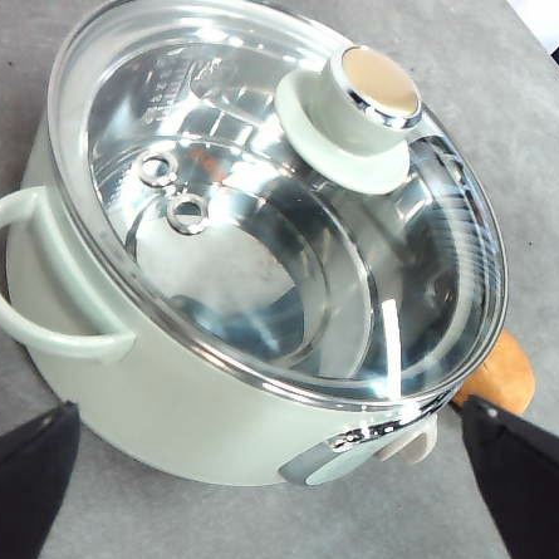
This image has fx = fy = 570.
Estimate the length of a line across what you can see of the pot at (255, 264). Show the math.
Real size ≈ 21.2 cm
Opposite edges: (147, 463), (351, 44)
Size in the image = √((351 - 147)² + (463 - 44)²) = 466 px
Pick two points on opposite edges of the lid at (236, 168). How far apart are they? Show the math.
Real size ≈ 23.2 cm
Opposite edges: (73, 35), (475, 364)
Size in the image = √((475 - 73)² + (364 - 35)²) = 519 px
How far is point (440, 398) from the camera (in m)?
0.251
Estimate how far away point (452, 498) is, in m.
0.400
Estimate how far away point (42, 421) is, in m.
0.117
